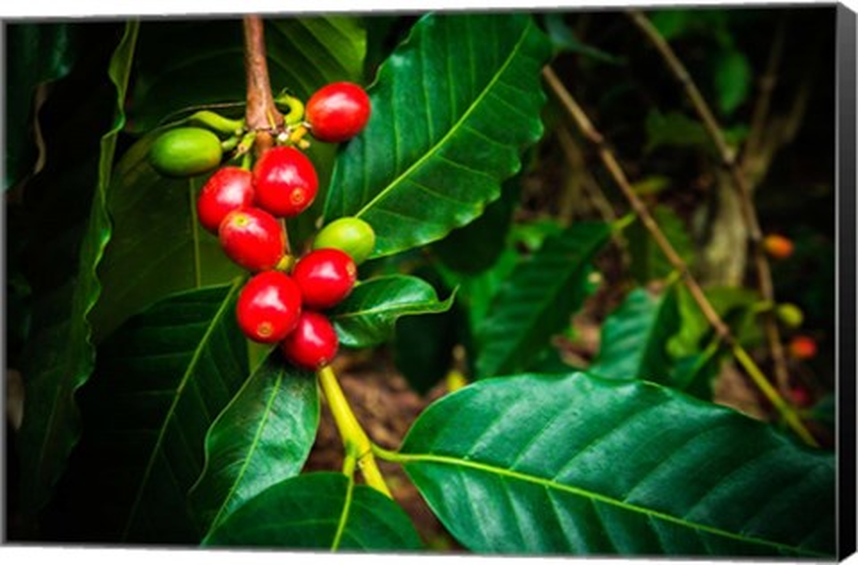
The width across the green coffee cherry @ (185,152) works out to 1 cm.
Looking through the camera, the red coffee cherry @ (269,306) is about 32 cm away.
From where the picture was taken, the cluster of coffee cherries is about 33 cm away.
